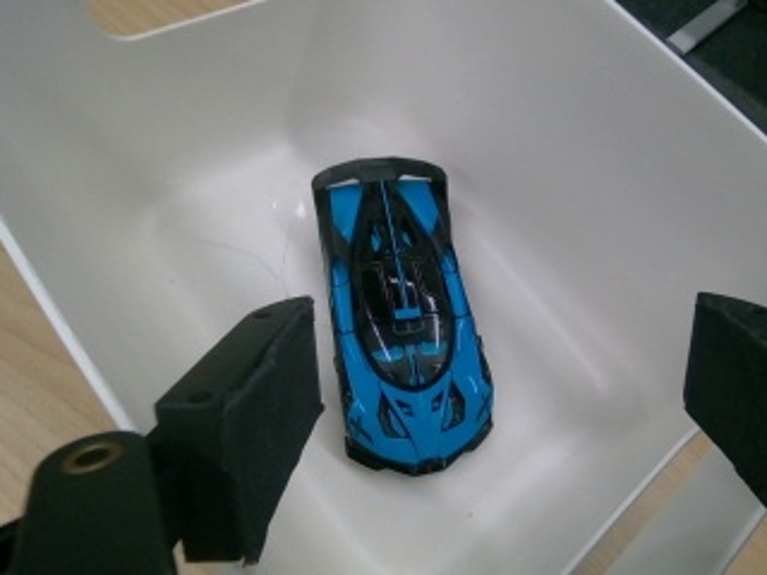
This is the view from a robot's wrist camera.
Carrying the white bin seen at x=145, y=147 to the blue toy car seen at x=413, y=365 means a horizontal move to the right in the frame.
Vertical direction in the photo, the blue toy car seen at x=413, y=365 to the white bin seen at x=145, y=147: up.
